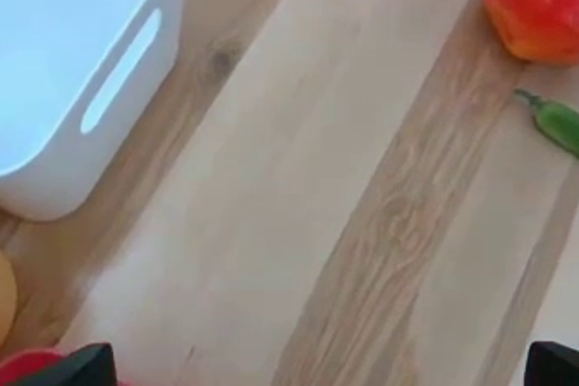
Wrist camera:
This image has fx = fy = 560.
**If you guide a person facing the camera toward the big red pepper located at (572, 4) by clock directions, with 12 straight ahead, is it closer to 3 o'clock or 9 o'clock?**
9 o'clock

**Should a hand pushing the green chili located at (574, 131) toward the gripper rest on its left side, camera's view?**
no

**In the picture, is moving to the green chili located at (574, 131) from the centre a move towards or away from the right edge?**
towards

